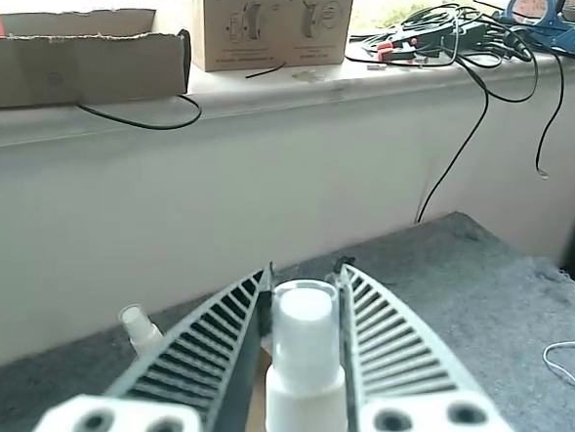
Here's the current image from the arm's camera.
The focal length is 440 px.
Q: I need to know which is nearer the camera, point <314, 430> or the wall seen at <272, 184>.
A: point <314, 430> B: the wall seen at <272, 184>
A: A
Q: Camera-to-point <169, 99> range?
A: 185 millimeters B: 393 millimeters
A: B
Q: Check the photo: how much farther is point <482, 209> than point <416, 393>?
A: 1213 millimeters B: 511 millimeters C: 331 millimeters D: 787 millimeters
A: D
Q: what is distance of point <314, 118> to the camera
A: 544 millimeters B: 960 millimeters
A: A
